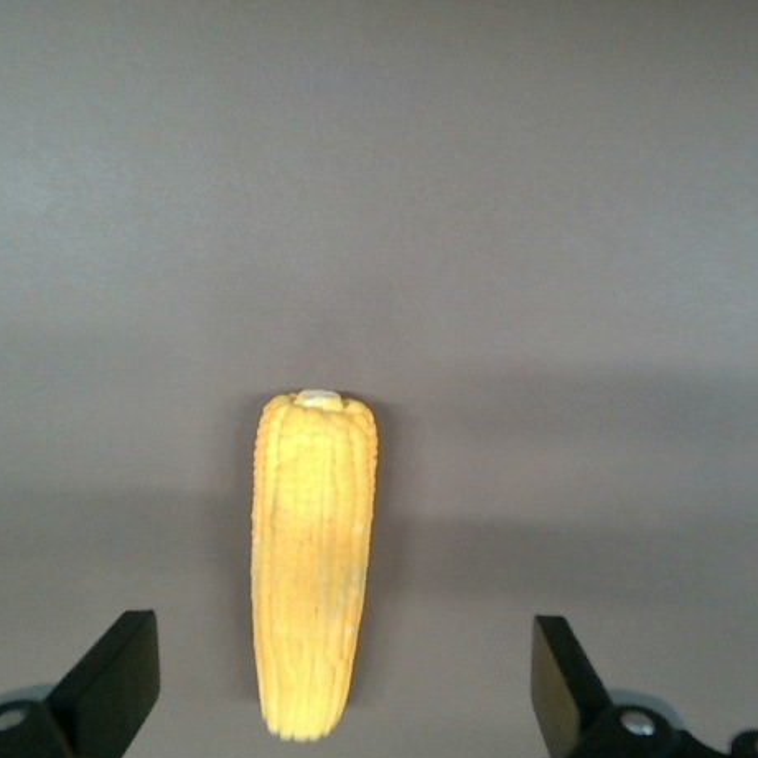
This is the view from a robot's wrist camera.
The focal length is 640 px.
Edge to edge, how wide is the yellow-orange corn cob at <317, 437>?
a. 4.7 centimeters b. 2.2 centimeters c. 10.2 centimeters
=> a
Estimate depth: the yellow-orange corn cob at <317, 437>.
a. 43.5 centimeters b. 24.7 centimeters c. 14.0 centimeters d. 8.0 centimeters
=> b
